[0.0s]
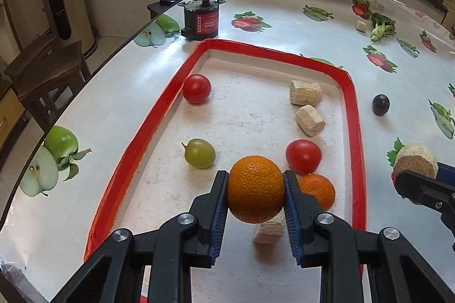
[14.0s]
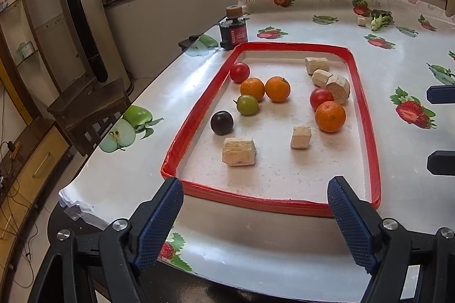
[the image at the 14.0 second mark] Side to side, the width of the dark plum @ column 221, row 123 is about 1.1 in.
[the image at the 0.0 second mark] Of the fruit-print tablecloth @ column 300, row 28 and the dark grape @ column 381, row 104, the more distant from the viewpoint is the fruit-print tablecloth.
